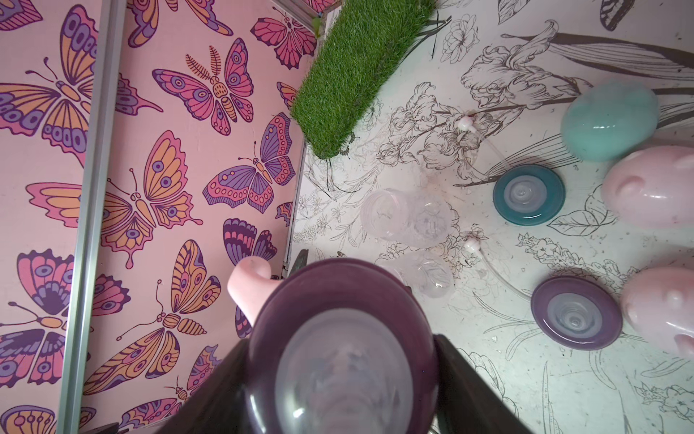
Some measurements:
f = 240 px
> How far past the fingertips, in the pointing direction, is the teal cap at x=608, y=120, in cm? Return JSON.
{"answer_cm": 17.3}
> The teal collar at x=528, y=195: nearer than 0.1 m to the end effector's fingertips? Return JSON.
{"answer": false}
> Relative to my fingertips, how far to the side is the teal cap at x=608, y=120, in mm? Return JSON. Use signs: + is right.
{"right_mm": 242}
